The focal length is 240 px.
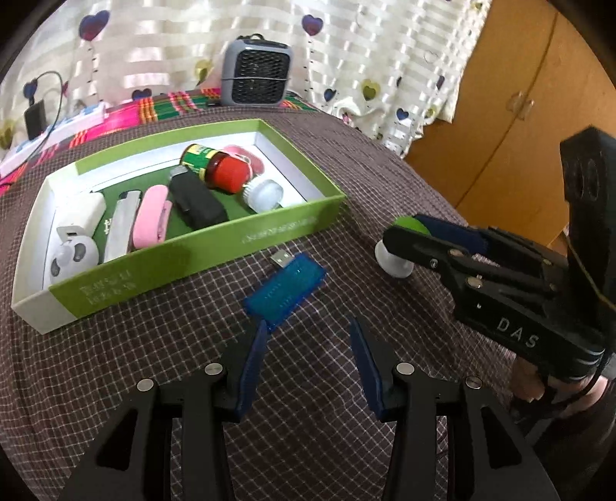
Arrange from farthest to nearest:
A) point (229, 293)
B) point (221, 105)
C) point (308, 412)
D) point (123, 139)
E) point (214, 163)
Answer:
1. point (221, 105)
2. point (123, 139)
3. point (214, 163)
4. point (229, 293)
5. point (308, 412)

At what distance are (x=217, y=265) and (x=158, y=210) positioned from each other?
55 millimetres

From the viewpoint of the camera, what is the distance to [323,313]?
0.15 m

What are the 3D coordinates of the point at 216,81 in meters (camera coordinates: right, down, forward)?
(-0.204, -0.402, 0.388)

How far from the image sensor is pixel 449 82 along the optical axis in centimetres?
56.5

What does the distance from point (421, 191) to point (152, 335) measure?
0.35m

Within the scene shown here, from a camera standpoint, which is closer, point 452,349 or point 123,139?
point 452,349

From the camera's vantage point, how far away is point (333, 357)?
13.1 centimetres

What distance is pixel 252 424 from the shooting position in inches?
3.76

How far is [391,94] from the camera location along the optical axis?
569 mm

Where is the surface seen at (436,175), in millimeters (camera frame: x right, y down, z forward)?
(538, -359, 838)

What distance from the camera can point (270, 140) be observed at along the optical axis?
8.64 inches

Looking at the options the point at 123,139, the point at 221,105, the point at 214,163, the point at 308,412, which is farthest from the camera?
the point at 221,105

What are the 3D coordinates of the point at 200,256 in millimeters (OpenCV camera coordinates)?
(-62, -3, 127)

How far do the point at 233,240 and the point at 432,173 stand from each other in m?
0.98

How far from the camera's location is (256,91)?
307 mm

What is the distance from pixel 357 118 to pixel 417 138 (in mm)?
329

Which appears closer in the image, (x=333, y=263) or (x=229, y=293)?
(x=229, y=293)

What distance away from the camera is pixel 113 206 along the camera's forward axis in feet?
0.48

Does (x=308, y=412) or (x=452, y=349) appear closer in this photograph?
(x=308, y=412)

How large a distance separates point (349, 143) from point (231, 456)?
396 millimetres

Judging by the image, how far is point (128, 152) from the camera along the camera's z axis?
0.16m

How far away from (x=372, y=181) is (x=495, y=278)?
21.8 cm
